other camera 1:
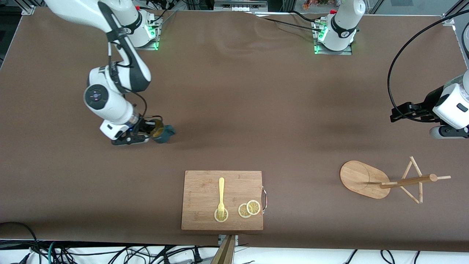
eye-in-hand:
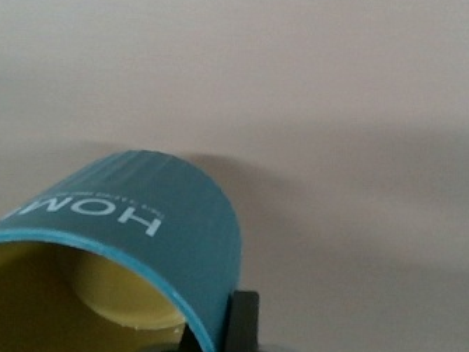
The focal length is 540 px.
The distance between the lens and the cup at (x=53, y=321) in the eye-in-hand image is 20.3 centimetres.
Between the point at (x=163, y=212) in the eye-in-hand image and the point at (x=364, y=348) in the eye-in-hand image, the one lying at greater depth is the point at (x=364, y=348) in the eye-in-hand image.
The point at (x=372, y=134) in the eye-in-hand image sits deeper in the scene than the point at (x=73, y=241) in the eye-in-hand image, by 11.8 centimetres.
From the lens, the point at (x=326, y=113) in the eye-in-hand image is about 24.1 centimetres away.
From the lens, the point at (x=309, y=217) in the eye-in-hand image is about 25.4 centimetres away.
